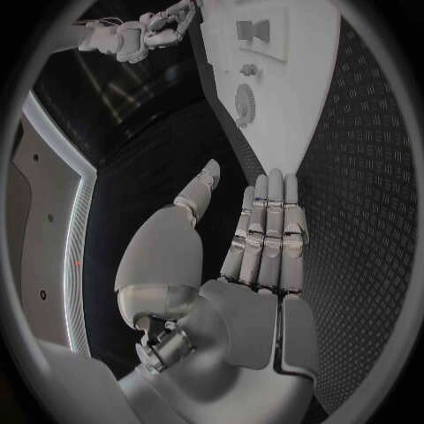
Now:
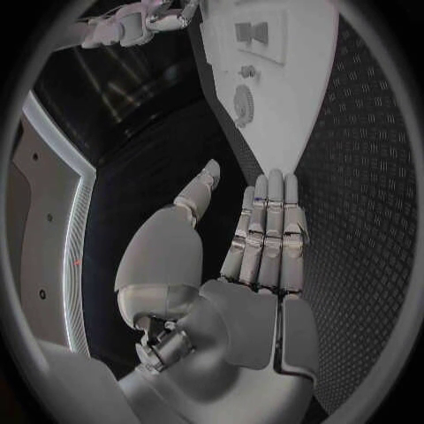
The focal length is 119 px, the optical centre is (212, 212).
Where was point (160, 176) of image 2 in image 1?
[161, 176]
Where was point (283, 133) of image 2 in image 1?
[286, 133]
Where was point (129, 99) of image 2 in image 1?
[129, 99]
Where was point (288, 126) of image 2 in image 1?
[290, 126]
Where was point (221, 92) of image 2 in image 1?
[222, 91]
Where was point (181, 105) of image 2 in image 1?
[182, 105]
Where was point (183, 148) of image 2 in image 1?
[184, 149]
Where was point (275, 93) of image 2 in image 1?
[277, 92]
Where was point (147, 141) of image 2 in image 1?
[147, 142]
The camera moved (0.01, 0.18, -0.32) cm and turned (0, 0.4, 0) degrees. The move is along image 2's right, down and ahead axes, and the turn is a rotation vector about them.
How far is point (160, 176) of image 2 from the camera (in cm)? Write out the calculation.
Match in image 1: (161, 176)
Lens distortion: too large to triangulate
Depth ~ 111.9 cm
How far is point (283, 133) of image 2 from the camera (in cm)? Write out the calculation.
Match in image 1: (286, 133)
Lens distortion: too large to triangulate
Depth ~ 13.5 cm
